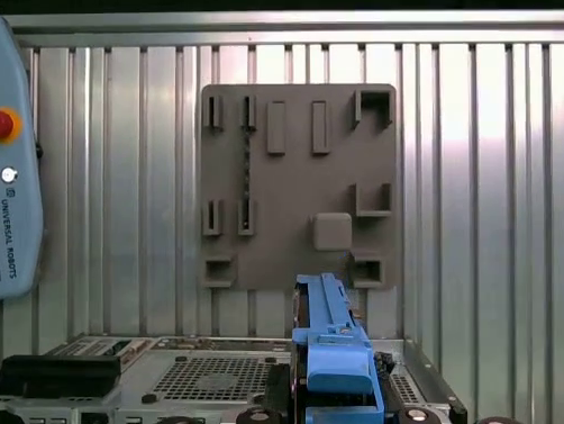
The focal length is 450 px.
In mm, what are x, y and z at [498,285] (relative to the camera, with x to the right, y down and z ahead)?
(232, 78, 466)

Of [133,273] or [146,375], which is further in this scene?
[133,273]

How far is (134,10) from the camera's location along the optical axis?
1307 mm

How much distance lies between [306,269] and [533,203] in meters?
0.25

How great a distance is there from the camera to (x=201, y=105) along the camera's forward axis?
0.47m

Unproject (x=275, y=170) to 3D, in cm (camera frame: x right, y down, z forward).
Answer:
(-0.6, -4.4, 46.7)

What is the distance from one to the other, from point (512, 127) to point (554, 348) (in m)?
0.24

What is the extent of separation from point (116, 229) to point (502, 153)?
0.42m

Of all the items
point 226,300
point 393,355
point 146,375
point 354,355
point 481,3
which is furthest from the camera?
point 481,3

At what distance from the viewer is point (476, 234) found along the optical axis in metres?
0.47

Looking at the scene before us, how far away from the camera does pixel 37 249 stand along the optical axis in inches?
18.03

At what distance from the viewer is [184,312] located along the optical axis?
484 millimetres

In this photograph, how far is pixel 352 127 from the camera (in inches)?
18.09

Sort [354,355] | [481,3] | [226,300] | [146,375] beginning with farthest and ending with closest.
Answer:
[481,3] → [226,300] → [146,375] → [354,355]

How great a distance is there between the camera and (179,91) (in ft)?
1.58

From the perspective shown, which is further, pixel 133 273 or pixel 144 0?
pixel 144 0

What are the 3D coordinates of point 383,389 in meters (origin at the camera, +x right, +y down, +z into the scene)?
(0.030, 0.053, 0.133)

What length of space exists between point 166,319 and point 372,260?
22.9 cm

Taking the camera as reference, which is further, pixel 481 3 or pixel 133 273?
pixel 481 3

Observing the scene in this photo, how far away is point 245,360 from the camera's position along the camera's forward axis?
409 millimetres

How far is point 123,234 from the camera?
1.600 ft

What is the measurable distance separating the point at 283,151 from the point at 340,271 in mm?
139

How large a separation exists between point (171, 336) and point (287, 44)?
339mm
